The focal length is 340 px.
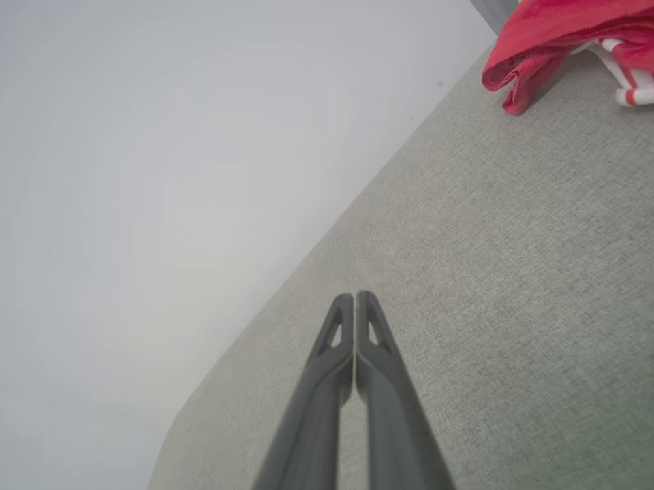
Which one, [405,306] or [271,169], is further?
[271,169]

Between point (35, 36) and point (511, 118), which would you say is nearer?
point (511, 118)

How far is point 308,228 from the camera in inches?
25.91

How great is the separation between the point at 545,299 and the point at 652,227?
53 millimetres

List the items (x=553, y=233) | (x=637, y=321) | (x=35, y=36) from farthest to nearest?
1. (x=35, y=36)
2. (x=553, y=233)
3. (x=637, y=321)

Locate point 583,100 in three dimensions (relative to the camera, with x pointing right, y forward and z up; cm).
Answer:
(15.7, 19.4, 8.9)

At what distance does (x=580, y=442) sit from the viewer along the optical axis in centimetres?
12.2

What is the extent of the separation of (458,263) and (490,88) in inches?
5.57

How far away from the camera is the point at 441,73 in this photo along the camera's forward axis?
0.524m

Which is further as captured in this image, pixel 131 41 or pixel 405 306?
pixel 131 41

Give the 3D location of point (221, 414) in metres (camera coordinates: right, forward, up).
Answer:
(-0.129, 0.418, -0.208)

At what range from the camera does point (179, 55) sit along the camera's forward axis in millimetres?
483

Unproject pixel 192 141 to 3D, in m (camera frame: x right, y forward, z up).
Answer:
(-0.214, 0.550, 0.165)

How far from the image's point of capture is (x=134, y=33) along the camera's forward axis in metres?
0.449

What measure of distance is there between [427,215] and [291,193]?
38.9cm

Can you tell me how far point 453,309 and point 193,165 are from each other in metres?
0.500

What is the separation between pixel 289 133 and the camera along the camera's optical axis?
56.5 cm

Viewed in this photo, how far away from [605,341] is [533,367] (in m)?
0.031

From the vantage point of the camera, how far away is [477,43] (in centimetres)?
50.3

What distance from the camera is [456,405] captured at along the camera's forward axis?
169 mm

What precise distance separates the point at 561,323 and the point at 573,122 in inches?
5.02

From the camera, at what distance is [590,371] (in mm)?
129

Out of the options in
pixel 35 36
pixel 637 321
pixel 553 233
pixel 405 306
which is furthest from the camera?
pixel 35 36
